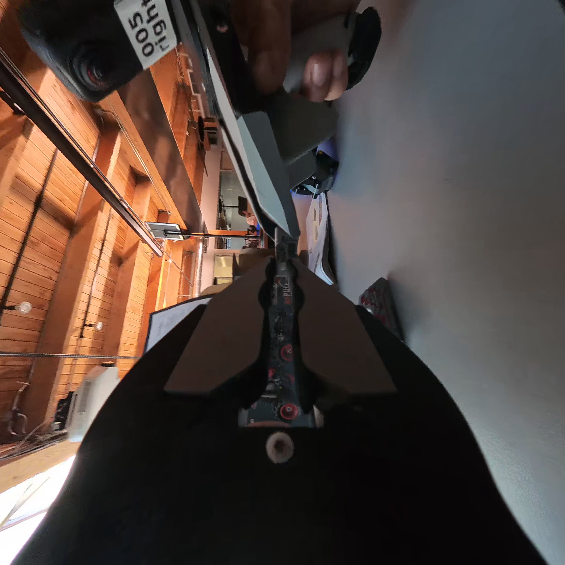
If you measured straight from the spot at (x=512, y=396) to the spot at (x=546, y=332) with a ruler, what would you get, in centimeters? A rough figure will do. 3 centimeters
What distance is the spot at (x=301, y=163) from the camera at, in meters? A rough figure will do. 0.18 meters
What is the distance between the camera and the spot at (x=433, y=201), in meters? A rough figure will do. 0.13 meters
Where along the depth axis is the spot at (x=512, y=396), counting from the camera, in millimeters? 87 millimeters
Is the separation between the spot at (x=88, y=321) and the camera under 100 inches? no
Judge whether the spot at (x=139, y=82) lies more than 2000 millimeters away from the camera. yes
